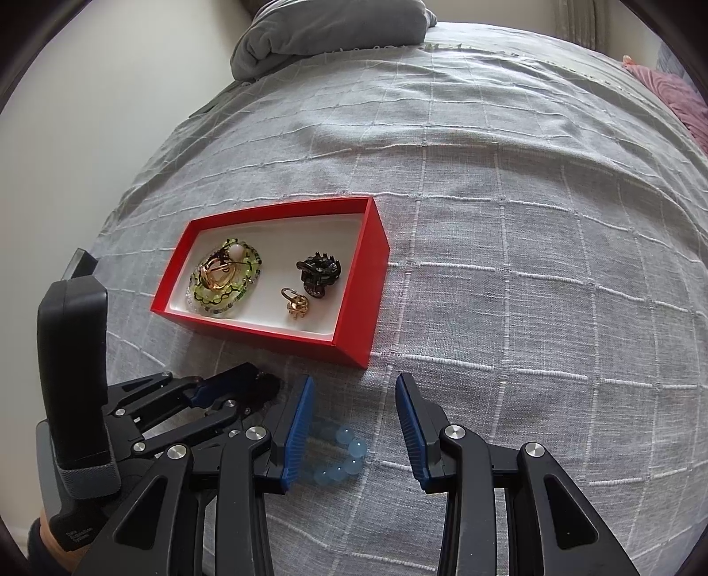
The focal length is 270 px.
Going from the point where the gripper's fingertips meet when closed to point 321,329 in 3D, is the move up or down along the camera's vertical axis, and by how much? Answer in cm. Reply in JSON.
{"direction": "up", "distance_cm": 2.6}

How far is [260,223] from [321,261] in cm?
7.7

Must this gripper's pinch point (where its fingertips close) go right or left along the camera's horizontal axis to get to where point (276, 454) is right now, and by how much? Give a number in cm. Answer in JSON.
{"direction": "left", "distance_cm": 2.4}

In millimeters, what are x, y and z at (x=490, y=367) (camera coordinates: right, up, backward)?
(84, -35, -152)

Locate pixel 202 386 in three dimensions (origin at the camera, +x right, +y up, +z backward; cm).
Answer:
(-10.1, -4.9, -15.6)

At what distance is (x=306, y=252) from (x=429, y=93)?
0.33 metres

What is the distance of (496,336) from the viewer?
0.521ft

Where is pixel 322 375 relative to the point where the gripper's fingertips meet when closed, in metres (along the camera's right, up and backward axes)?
(-0.023, -0.006, -0.051)

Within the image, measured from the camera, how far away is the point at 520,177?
0.20m

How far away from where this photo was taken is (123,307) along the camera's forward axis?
29.7 cm

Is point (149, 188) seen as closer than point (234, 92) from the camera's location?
Yes

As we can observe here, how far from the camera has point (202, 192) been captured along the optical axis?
33.7cm

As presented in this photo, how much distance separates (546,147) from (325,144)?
250 millimetres

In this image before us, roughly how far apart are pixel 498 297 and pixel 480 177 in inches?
4.73

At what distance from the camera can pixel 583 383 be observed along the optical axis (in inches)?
5.04

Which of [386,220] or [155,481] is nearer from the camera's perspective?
[155,481]

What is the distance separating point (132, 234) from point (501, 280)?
1.922 ft

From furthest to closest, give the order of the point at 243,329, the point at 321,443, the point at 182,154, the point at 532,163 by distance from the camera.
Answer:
the point at 182,154 > the point at 532,163 > the point at 321,443 > the point at 243,329

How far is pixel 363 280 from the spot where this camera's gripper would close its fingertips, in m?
0.06

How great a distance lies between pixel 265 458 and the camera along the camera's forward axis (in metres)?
0.07

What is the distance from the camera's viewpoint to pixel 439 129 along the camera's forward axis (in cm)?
23.1

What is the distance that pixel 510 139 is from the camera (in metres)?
0.20

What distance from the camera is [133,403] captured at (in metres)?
0.12

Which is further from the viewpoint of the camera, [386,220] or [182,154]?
[182,154]

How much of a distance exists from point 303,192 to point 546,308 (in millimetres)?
245

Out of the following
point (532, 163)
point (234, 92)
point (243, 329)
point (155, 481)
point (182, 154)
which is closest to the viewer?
point (155, 481)

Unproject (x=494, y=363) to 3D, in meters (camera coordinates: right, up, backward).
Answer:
(0.087, -0.032, -0.152)
